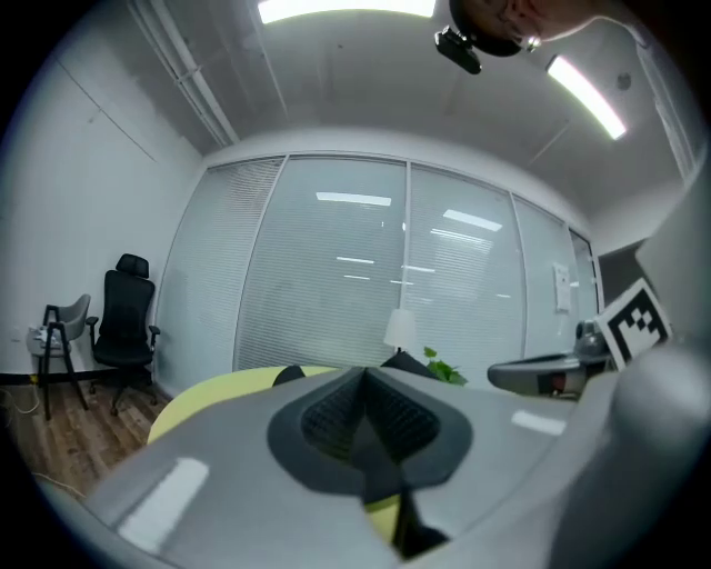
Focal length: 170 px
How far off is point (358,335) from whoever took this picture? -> 1.010 metres
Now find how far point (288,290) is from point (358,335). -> 0.541 metres
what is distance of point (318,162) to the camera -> 1.295 metres
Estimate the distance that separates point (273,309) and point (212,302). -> 0.546 metres
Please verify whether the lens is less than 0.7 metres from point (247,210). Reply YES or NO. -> NO
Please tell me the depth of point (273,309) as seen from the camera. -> 1.034 metres
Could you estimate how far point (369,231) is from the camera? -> 1.150 metres
